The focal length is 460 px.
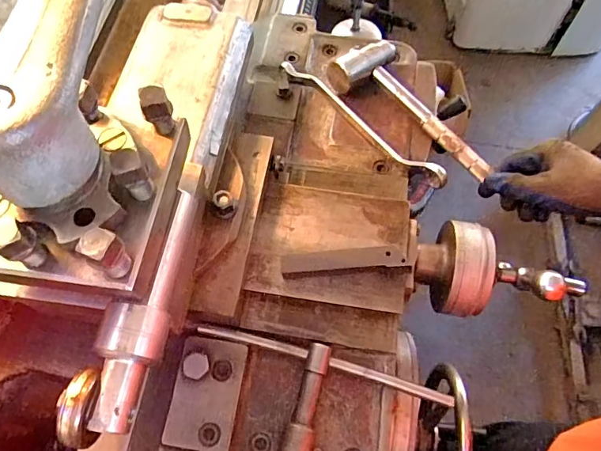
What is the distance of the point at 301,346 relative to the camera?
432mm

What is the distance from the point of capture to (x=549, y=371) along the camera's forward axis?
108.6 centimetres

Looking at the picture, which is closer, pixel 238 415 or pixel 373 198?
pixel 238 415

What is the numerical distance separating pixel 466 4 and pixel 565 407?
944mm

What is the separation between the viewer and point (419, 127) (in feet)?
1.703

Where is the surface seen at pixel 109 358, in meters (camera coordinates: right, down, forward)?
(-0.118, 0.082, 0.282)

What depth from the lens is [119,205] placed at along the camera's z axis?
0.925ft

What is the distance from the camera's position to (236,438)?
405 mm

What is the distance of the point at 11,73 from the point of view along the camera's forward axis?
237mm

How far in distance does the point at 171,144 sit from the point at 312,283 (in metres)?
0.197

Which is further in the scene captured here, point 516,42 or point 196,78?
point 516,42

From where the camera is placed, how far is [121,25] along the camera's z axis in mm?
725

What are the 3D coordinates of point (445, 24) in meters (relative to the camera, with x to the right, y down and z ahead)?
(0.352, -0.488, 1.125)

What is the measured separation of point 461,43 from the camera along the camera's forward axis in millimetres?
1182

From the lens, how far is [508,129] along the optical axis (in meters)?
1.231

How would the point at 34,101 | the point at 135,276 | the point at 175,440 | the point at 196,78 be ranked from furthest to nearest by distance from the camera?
the point at 196,78
the point at 175,440
the point at 135,276
the point at 34,101

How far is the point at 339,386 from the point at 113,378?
0.219 m

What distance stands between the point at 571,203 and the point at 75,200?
1.388 feet

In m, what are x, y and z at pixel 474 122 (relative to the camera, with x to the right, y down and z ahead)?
(0.455, -0.271, 1.219)

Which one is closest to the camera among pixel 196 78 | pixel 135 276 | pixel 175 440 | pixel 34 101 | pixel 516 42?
pixel 34 101

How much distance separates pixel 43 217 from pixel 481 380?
1.105m

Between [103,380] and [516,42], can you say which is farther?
[516,42]

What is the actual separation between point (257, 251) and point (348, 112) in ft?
0.636
